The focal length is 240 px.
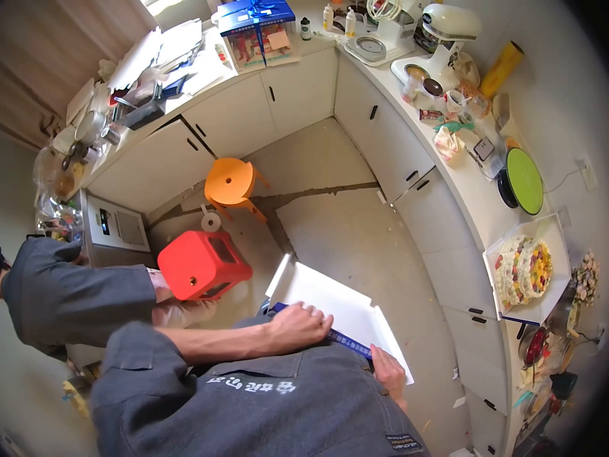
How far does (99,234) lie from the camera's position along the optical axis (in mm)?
901

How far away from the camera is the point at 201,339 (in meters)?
0.30

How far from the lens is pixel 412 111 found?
812 mm

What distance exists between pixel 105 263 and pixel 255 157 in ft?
4.09

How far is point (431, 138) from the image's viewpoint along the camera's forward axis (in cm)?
79.0

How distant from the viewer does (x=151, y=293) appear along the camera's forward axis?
76.2 cm

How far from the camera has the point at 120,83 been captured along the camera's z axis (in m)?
0.79

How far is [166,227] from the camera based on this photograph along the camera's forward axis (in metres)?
1.57

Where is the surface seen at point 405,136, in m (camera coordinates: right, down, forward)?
(0.468, -0.411, 0.943)

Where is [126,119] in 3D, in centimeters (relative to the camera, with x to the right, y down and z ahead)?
(-77.7, -48.8, 73.2)

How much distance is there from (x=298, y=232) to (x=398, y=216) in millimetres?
706

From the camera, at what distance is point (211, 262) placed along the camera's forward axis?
3.448ft

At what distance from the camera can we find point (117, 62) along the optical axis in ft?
2.69

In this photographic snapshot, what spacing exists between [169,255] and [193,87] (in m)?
0.84

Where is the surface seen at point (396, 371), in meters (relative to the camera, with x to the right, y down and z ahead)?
(0.193, 0.289, 0.387)

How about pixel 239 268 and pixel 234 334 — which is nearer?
pixel 234 334

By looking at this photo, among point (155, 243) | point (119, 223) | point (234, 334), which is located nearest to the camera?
point (234, 334)

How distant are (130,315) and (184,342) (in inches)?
22.97

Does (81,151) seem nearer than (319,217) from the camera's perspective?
Yes

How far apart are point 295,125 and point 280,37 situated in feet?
2.63

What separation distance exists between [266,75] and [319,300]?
41.50 inches

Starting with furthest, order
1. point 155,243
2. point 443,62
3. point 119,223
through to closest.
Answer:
point 155,243 → point 119,223 → point 443,62

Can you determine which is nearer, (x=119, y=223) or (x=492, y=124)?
(x=492, y=124)
